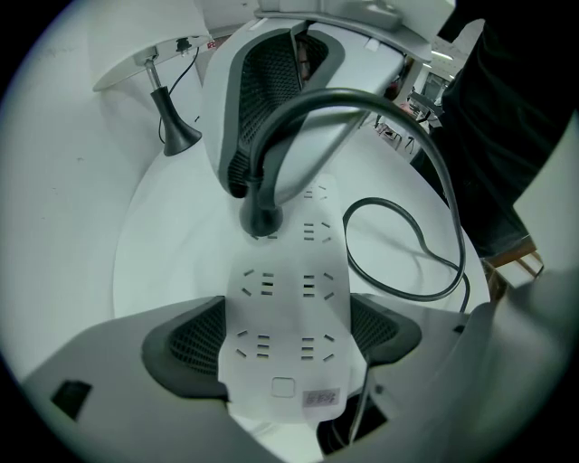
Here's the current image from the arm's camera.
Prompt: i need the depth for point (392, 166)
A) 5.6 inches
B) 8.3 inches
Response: B

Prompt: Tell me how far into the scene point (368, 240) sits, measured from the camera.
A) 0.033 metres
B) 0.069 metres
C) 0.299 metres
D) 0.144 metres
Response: D

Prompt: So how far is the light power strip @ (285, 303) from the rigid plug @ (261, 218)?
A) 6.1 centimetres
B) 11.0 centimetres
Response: A

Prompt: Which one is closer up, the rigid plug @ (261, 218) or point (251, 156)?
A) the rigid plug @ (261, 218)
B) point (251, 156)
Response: B

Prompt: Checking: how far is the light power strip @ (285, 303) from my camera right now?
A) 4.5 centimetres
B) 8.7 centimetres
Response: B

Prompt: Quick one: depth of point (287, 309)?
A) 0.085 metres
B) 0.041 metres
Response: A

